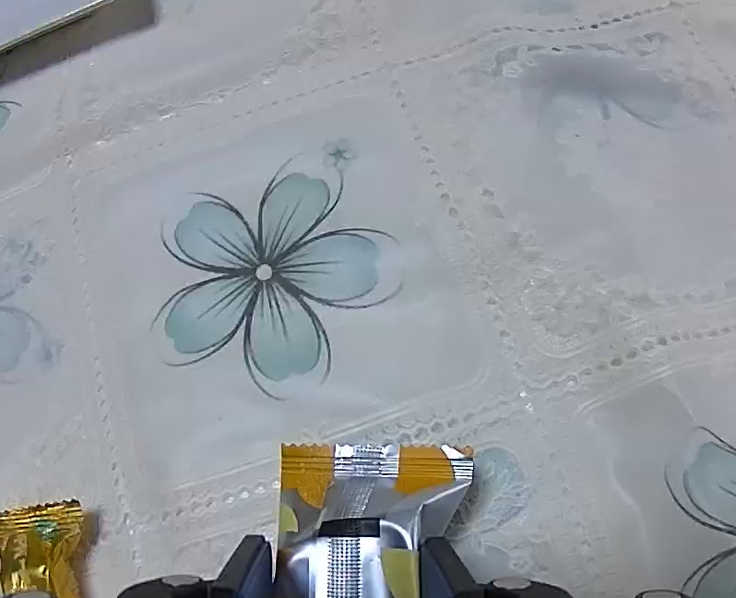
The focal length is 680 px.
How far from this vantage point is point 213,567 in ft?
0.62

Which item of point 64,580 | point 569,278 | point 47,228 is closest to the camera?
point 64,580

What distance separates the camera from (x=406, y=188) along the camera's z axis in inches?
9.06

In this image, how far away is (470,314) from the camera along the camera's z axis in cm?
21.0

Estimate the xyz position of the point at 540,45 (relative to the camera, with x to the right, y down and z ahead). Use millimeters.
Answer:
(67, -100, 250)

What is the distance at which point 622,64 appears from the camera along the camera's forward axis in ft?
0.80

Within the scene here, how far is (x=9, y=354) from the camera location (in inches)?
8.77

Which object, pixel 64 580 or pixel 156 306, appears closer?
pixel 64 580

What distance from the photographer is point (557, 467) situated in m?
0.19

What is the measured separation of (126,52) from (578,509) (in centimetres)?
25.2

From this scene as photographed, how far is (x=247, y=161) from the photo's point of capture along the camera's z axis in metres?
0.24

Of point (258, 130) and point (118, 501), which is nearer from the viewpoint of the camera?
point (118, 501)

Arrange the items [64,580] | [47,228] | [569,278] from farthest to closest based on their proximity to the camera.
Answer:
[47,228] > [569,278] > [64,580]

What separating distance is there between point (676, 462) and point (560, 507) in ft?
0.12

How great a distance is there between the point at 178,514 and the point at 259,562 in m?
0.08

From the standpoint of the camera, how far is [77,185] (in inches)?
9.76

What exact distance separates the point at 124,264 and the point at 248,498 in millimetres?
95

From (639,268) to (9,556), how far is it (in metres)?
0.22

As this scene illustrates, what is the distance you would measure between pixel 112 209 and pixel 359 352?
109 millimetres

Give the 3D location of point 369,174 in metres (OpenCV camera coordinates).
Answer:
(0.001, -0.043, 0.234)

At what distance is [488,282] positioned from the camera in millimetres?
214

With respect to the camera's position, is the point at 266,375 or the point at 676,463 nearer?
the point at 676,463

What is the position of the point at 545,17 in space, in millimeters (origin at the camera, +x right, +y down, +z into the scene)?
(71, -115, 256)
